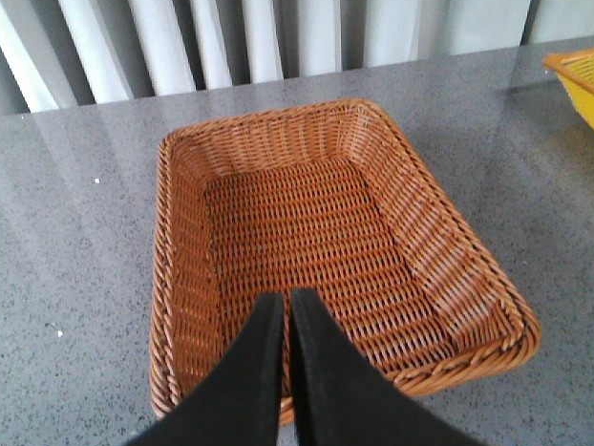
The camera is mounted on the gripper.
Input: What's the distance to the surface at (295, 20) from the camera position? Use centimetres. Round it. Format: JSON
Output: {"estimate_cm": 67}
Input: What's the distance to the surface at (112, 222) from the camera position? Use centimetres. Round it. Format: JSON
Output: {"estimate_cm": 49}
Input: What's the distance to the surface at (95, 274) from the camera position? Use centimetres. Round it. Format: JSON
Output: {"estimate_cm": 44}
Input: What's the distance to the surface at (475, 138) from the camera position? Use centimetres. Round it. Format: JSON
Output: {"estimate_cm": 57}
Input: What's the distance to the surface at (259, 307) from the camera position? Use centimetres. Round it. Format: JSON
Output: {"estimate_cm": 10}
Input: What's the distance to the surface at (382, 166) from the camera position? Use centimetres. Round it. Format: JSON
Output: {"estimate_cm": 48}
